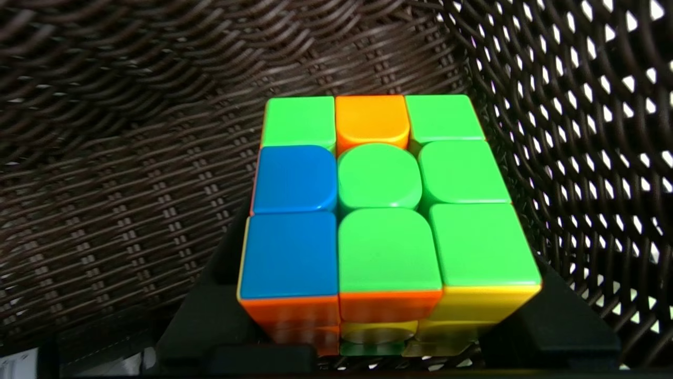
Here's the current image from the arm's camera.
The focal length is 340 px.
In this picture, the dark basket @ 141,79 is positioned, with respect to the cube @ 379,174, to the left.
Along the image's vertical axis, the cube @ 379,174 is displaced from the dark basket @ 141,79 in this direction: down.
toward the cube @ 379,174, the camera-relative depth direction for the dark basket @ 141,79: closer
